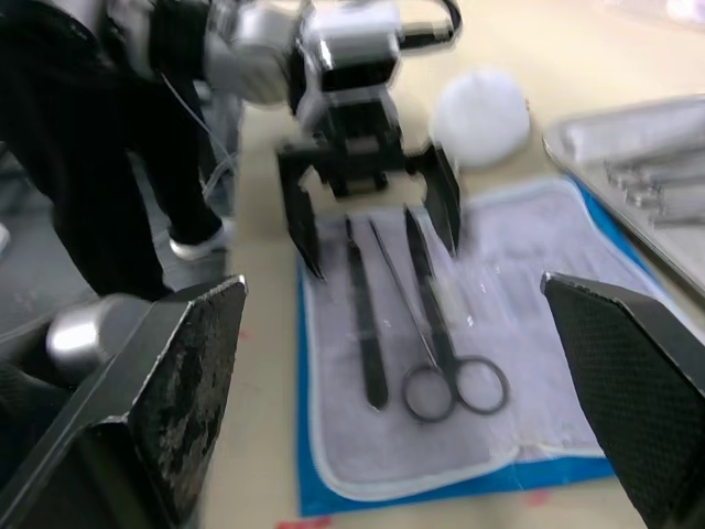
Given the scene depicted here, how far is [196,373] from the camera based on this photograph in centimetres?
7.0

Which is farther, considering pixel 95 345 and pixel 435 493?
pixel 95 345

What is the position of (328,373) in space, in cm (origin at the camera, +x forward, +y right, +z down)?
(20.4, -1.2, 5.3)

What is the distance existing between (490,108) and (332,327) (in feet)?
0.644

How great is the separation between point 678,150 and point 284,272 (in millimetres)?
297

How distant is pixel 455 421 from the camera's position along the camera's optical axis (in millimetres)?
184

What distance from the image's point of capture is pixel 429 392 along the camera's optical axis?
0.634 ft

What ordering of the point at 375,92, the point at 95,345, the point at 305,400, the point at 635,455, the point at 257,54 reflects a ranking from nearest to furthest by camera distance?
the point at 635,455
the point at 305,400
the point at 375,92
the point at 257,54
the point at 95,345

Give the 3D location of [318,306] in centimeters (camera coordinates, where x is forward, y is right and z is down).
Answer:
(23.1, -1.8, 2.5)

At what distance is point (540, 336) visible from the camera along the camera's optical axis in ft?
0.697

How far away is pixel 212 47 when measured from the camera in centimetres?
28.1

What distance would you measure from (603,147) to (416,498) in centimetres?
29.0

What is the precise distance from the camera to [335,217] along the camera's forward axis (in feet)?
0.928

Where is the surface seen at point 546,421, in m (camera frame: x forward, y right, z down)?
(0.183, 0.082, 0.069)

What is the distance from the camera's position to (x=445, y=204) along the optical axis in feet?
0.831

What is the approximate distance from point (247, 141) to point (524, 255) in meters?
0.236

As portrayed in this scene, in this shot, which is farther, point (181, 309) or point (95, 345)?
point (95, 345)

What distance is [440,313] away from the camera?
0.735 ft

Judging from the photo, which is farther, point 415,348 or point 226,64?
point 226,64

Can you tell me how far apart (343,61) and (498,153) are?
0.143 m

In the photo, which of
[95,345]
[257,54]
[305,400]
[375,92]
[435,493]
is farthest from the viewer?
[95,345]

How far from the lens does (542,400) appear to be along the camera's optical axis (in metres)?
0.189

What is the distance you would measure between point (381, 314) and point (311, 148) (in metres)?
0.097
